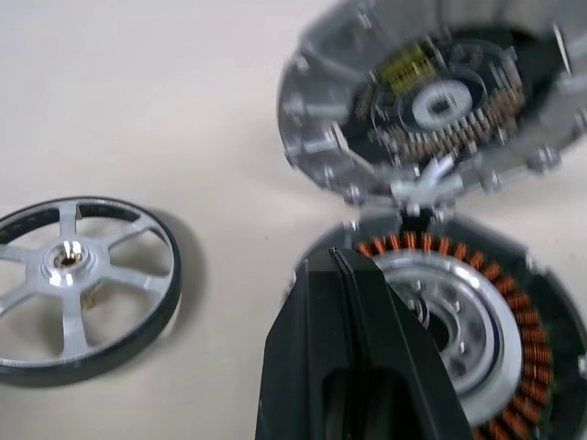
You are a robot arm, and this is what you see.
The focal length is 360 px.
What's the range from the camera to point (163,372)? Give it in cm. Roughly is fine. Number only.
14

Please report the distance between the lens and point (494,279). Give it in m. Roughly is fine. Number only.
0.13

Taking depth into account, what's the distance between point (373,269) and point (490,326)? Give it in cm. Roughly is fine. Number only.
6

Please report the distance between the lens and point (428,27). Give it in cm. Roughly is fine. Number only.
8

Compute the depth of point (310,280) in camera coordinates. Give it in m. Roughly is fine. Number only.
0.07

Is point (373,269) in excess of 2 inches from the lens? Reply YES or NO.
YES

